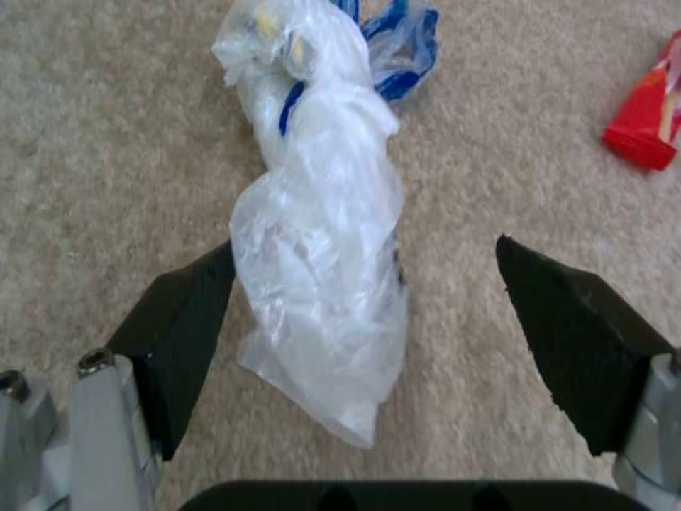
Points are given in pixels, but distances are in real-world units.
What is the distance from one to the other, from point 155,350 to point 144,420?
1.2 centimetres

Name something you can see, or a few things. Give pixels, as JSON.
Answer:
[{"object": "crumpled bag", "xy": [318, 284]}]

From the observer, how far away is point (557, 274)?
0.10m

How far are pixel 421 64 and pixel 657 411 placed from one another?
17.6cm

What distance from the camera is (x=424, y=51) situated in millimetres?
209

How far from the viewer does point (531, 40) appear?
242 mm

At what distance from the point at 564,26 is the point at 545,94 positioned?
0.07m

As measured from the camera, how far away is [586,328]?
8.6 cm

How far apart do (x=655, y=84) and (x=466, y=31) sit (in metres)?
0.13

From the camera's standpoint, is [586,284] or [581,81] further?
[581,81]

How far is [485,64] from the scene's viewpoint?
226 mm

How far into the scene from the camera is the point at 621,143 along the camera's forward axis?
0.712 feet

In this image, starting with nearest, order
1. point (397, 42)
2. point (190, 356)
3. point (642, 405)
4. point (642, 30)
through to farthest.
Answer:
point (642, 405) → point (190, 356) → point (397, 42) → point (642, 30)

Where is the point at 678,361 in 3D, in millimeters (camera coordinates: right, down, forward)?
(72, 17, 72)

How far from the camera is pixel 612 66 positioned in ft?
0.81

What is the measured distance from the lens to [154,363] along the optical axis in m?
0.08

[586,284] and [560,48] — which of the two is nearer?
[586,284]

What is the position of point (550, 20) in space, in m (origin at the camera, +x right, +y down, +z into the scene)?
(0.157, -0.131, 0.254)
